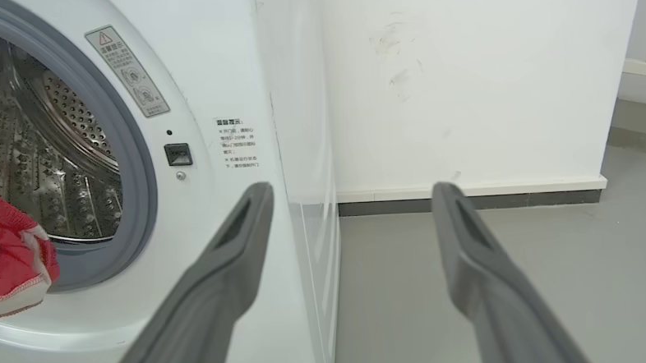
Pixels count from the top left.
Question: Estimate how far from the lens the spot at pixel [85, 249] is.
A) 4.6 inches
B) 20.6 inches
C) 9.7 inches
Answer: B

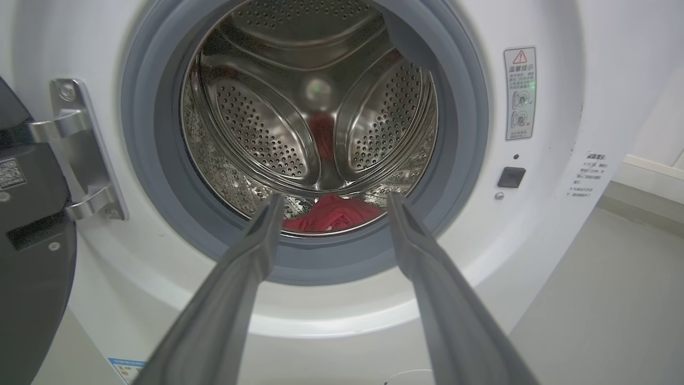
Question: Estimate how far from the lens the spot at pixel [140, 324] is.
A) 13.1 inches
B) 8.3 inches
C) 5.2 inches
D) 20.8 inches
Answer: A

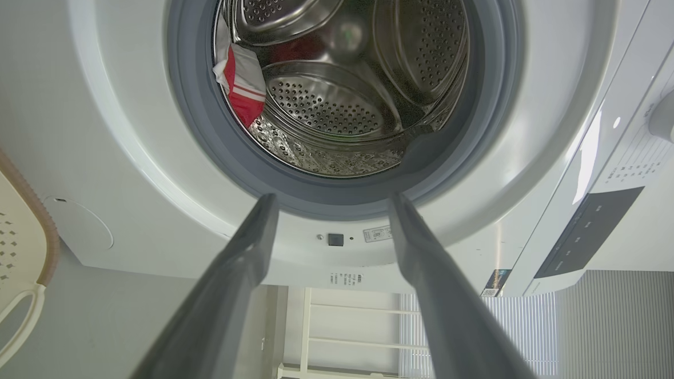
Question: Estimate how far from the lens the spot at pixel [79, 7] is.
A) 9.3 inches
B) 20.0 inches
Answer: A

